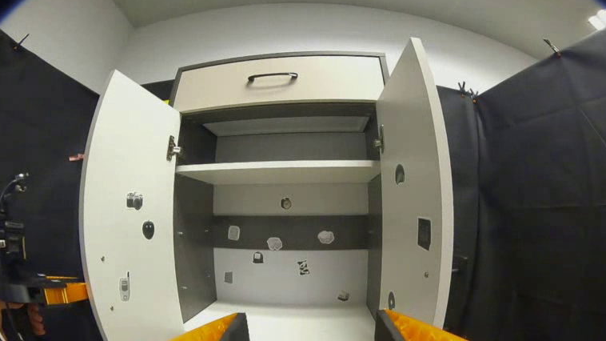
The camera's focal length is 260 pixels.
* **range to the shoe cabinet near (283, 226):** 25.0 centimetres
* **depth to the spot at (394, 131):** 13.3 centimetres
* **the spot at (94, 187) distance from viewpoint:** 9.2 centimetres
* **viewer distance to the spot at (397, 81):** 12.0 centimetres
